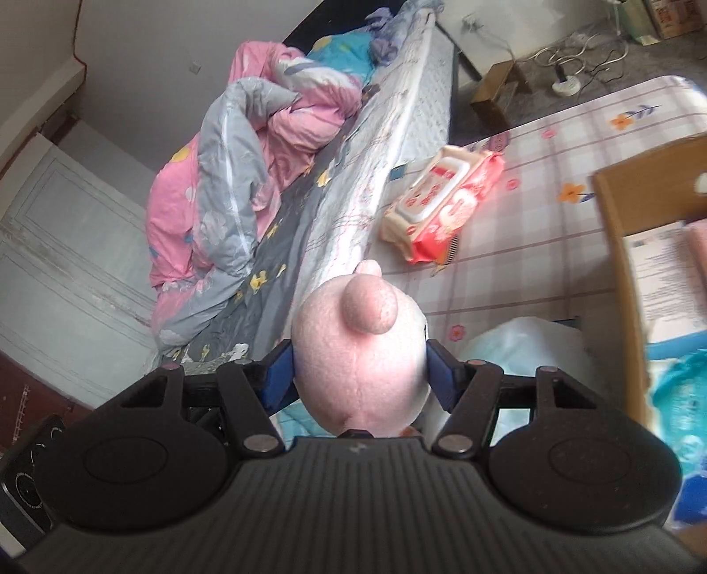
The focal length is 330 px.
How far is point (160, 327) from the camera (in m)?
1.061
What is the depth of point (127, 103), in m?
2.220
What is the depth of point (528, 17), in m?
1.129
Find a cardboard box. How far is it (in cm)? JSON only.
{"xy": [634, 182], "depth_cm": 18.3}
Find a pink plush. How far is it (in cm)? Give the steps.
Pixel: (357, 331)
Edge pixels: (294, 352), (425, 346)
Size in pixels = √((425 − 294)² + (352 − 346)²) = 131 px
Actual size ≈ 4.8 cm
Depth = focal length × actual size / size in pixels = 330 × 4.8 / 131 = 12.1 cm
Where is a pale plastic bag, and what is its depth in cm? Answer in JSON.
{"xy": [526, 343], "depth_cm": 21.0}
